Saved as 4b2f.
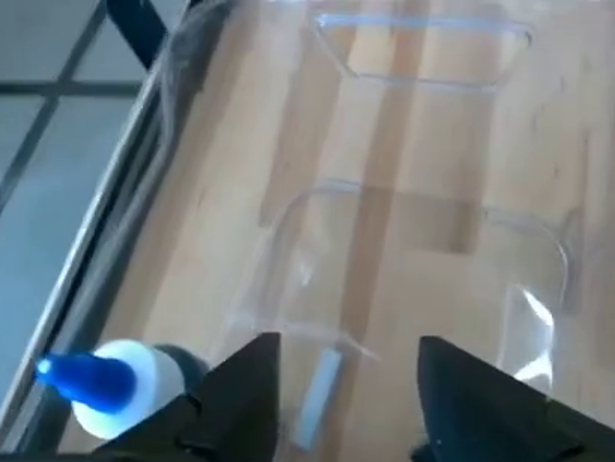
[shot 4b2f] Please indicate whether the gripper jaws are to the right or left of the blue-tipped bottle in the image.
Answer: Right
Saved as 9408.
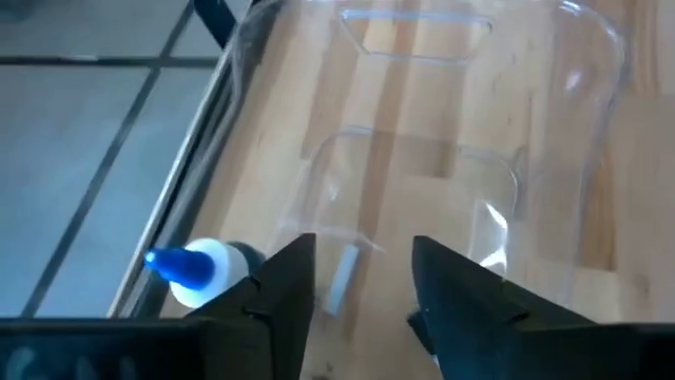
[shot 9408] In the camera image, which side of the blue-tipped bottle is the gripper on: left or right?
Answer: Right
